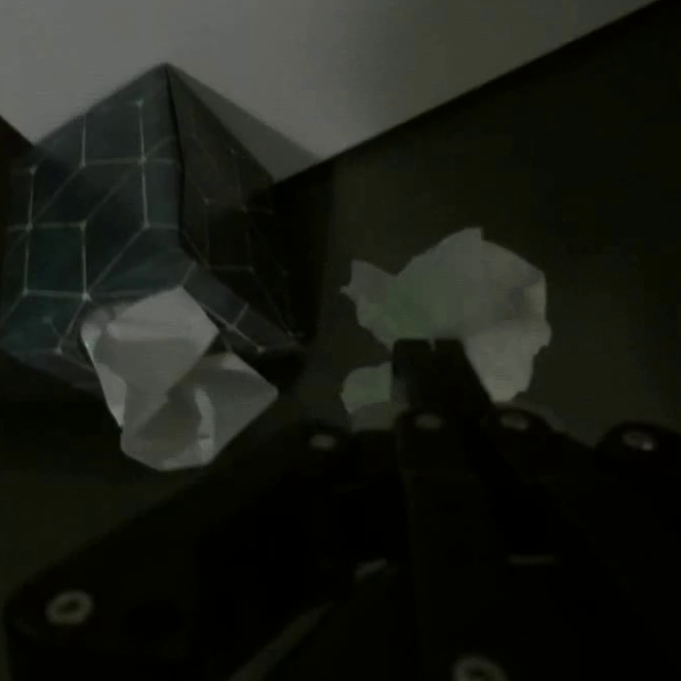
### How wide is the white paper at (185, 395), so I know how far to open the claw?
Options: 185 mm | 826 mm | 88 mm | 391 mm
88 mm

